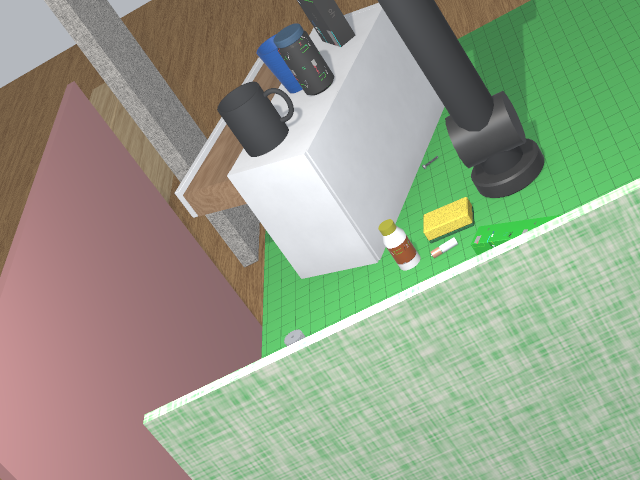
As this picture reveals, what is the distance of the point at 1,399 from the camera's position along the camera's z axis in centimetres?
199.2

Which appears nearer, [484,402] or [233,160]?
[484,402]

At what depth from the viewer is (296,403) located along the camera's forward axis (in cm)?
171.4

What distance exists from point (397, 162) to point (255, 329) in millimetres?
954

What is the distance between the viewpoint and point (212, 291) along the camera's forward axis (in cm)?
305.1

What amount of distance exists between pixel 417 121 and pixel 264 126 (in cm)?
41.3

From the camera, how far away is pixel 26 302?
86.79 inches

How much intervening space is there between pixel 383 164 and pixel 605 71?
0.464 meters

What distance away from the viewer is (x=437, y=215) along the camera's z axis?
223.0 cm

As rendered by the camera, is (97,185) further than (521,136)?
Yes

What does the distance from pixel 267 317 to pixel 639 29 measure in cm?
92.3

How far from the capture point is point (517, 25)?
270.4cm

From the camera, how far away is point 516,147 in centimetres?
220.6

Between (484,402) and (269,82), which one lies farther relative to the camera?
(269,82)

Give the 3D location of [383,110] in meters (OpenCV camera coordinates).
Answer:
(0.124, -0.252, 2.387)

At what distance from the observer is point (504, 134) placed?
2152 mm

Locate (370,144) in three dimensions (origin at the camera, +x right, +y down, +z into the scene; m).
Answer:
(0.096, -0.181, 2.324)
